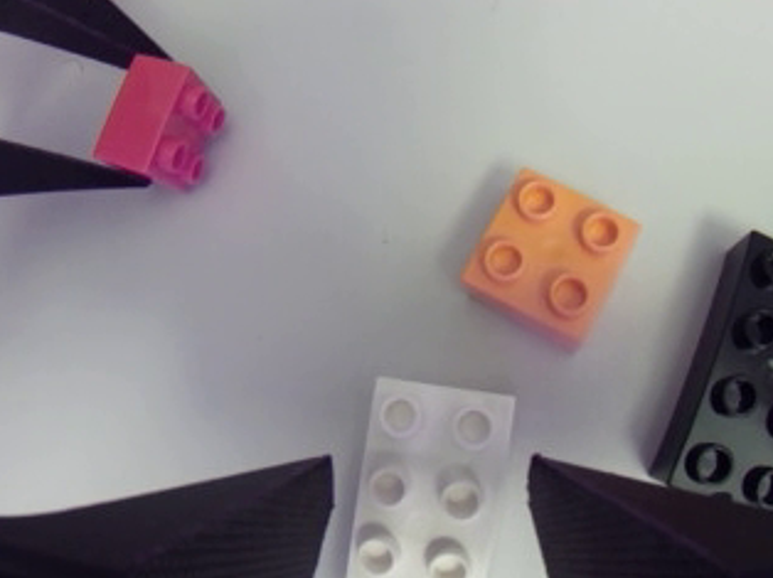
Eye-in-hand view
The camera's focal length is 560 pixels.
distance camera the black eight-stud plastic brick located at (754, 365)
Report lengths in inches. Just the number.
4
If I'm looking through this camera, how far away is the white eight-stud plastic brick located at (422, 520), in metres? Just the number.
0.14
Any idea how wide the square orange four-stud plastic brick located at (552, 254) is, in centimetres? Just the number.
3
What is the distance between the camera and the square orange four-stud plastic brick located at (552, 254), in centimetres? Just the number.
12
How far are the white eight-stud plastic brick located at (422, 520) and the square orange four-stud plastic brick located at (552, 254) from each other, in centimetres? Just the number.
7
